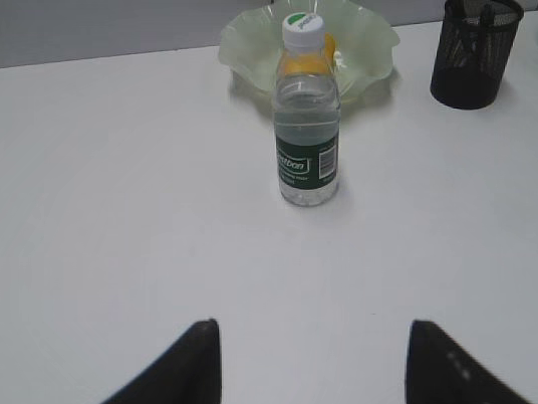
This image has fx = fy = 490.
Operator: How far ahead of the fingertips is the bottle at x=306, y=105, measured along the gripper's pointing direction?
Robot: About 12.0 in, forward only.
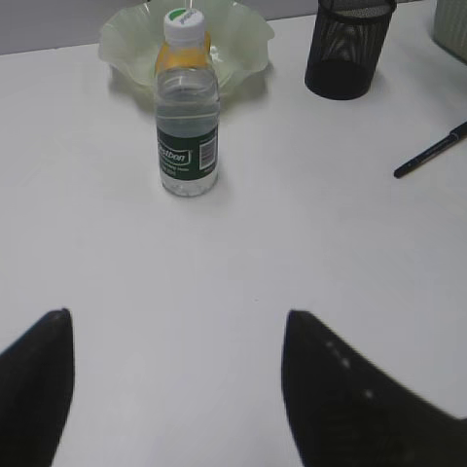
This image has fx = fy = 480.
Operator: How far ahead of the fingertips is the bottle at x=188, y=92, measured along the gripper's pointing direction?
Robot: About 12.0 in, forward only.
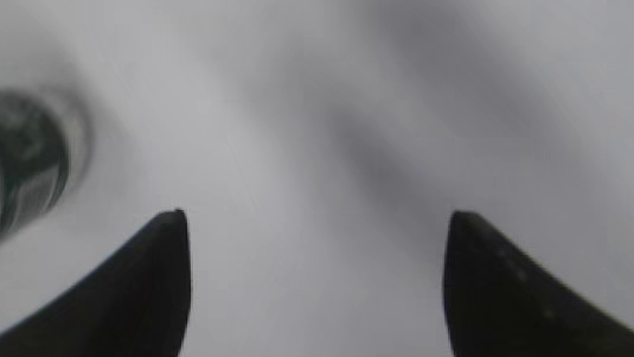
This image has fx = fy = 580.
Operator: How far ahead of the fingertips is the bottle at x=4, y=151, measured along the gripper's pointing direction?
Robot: About 4.0 in, forward only.
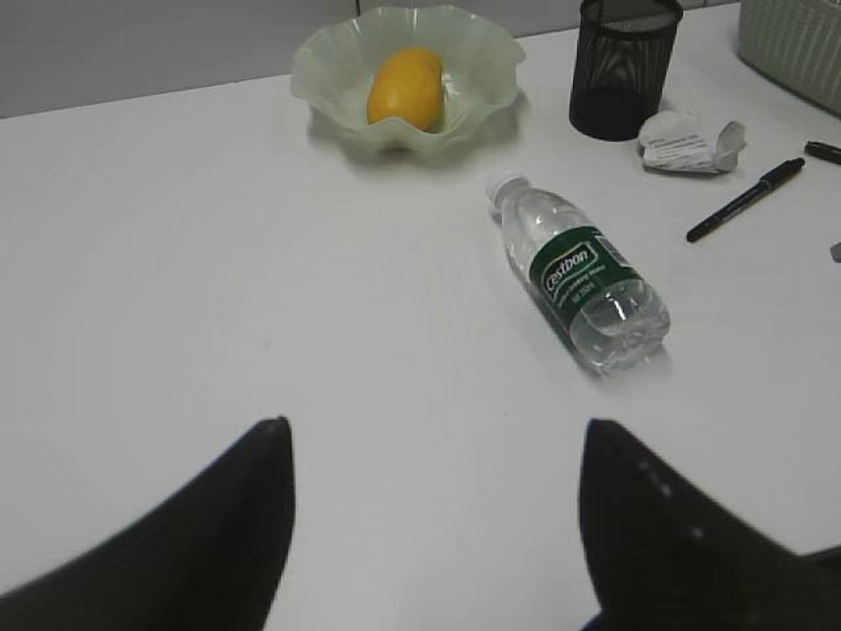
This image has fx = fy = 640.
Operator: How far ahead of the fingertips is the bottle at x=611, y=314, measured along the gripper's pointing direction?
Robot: About 10.3 in, forward only.
